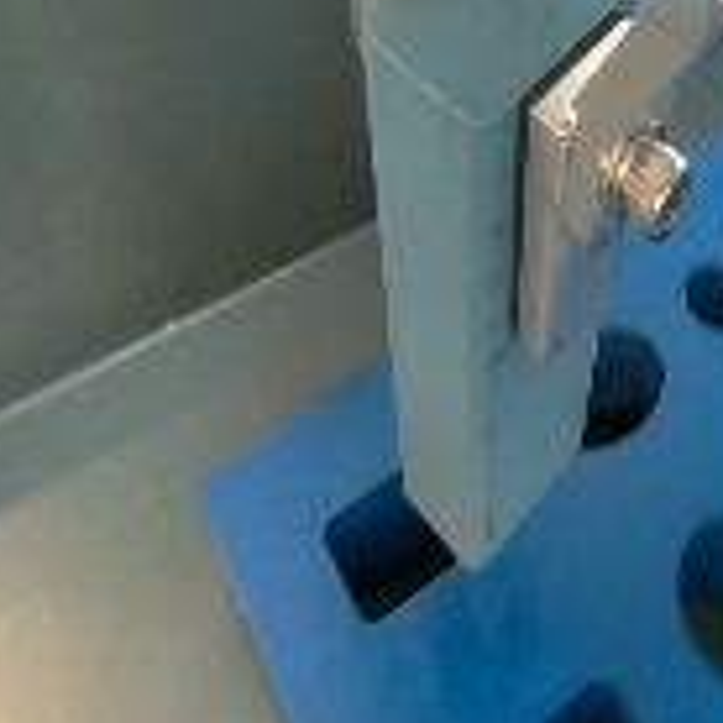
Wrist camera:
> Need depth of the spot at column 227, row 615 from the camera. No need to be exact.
281 millimetres
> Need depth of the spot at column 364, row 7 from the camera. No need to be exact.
122 millimetres
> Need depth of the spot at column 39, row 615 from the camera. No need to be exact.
287 millimetres
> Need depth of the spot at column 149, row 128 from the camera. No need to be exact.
308 millimetres
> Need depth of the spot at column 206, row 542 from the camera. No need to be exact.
295 millimetres
